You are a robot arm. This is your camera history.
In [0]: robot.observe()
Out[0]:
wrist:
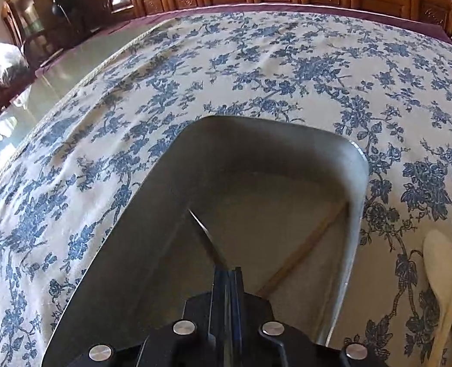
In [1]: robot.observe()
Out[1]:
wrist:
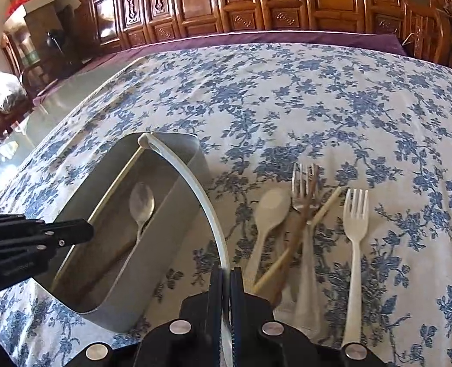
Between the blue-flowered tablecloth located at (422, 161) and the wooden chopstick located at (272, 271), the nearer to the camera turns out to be the wooden chopstick.
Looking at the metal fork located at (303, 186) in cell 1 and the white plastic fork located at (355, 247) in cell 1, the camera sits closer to the white plastic fork.
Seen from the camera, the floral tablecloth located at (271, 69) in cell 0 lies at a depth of 12.8 inches.
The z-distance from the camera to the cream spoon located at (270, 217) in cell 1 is 9.5 inches.
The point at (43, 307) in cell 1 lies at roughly 8.9 inches from the camera.
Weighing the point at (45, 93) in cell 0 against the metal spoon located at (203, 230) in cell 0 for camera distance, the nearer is the metal spoon located at (203, 230) in cell 0.
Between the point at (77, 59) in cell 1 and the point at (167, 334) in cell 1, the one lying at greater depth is the point at (77, 59) in cell 1.
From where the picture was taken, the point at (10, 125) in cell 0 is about 18.0 inches away.
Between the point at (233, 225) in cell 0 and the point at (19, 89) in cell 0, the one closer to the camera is the point at (233, 225) in cell 0.
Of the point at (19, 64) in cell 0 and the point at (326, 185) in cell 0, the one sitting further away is the point at (19, 64) in cell 0.
